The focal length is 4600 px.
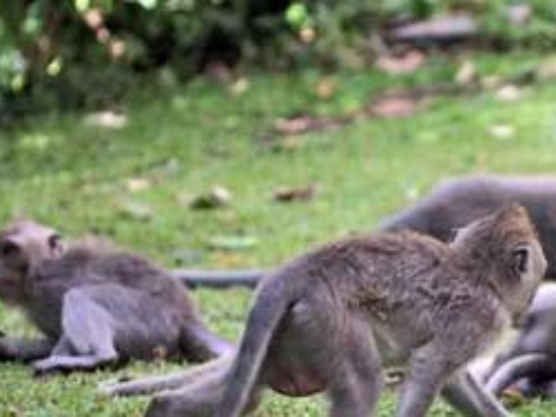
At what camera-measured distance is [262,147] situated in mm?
25533

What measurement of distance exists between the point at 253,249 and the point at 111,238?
92 cm

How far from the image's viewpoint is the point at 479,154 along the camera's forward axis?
24.2 m

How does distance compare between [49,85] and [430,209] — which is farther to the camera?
[49,85]

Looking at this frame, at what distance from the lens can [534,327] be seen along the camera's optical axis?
1610cm

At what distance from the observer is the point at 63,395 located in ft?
49.5

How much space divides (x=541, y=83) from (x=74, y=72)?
290 centimetres

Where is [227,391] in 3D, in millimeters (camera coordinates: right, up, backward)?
(-126, -451, -11354)

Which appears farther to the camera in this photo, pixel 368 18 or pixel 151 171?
pixel 368 18

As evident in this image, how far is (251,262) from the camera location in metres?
20.1

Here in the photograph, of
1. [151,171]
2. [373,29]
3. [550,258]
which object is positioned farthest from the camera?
[373,29]

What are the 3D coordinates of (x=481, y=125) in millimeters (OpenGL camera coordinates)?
(1135, 463, -25631)

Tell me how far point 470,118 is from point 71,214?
166 inches

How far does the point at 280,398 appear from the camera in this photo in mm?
14954

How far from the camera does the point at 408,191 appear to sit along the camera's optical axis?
2257cm

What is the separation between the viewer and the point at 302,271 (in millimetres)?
11742

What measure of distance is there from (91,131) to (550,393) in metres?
11.5

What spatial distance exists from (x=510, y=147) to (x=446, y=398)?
11.7m

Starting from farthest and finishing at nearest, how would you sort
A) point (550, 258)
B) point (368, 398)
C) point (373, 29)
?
point (373, 29), point (550, 258), point (368, 398)

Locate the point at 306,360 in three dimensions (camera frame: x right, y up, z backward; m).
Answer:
(0.07, -0.39, -11.70)

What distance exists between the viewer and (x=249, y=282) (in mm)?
19112

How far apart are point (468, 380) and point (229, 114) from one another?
14.5 m

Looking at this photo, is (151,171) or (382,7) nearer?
(151,171)
